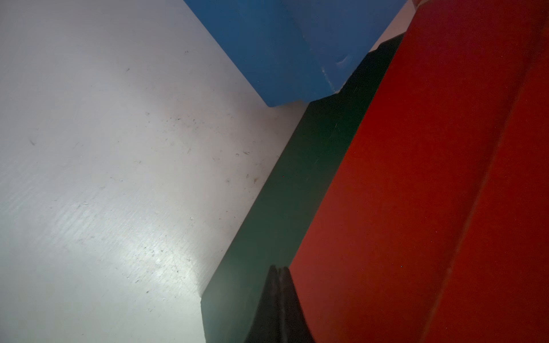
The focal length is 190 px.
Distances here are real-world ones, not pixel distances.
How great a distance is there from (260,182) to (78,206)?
17.4 centimetres

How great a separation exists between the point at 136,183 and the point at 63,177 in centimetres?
5.1

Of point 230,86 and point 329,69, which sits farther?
point 230,86

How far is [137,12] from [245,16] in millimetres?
108

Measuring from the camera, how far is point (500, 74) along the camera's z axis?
0.094 meters

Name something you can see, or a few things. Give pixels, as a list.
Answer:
- red box [416, 193]
- green box [282, 193]

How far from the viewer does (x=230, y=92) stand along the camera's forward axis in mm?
216

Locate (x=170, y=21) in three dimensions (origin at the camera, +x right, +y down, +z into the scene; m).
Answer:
(-0.100, -0.132, 0.183)

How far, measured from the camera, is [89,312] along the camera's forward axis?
0.182 meters

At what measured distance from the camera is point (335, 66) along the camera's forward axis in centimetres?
13.4

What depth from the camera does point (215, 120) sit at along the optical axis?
21.3cm

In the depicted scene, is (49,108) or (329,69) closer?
(329,69)

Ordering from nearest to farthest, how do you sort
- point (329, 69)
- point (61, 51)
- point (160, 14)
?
point (329, 69)
point (61, 51)
point (160, 14)

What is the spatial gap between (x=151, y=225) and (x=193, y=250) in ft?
0.172

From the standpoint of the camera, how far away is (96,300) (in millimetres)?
183

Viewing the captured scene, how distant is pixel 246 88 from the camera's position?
0.223 m

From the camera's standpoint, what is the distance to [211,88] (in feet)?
0.677

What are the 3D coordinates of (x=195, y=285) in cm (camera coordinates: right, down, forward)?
(-9.3, 12.8, 22.5)
